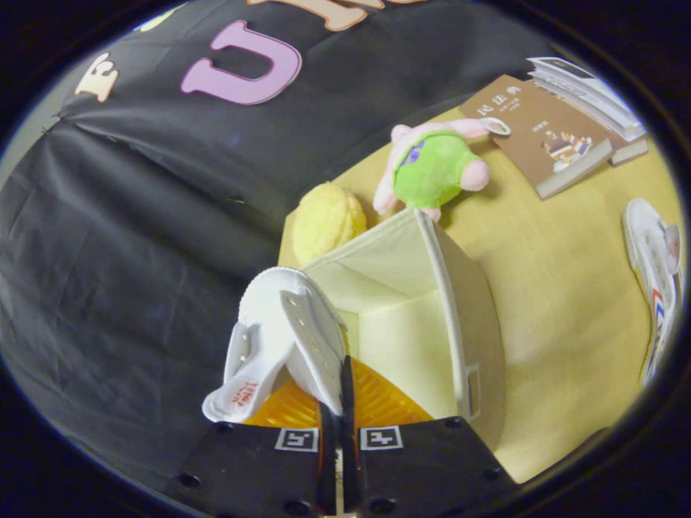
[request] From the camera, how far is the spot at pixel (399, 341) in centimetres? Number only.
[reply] 28.9
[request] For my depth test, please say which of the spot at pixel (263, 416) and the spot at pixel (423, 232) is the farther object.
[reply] spot at pixel (423, 232)
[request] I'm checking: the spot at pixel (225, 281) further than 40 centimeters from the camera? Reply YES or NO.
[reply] YES
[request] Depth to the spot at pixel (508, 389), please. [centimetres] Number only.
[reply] 17.6
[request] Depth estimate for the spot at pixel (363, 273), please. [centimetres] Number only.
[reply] 23.9
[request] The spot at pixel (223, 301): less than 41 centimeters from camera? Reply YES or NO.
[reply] NO
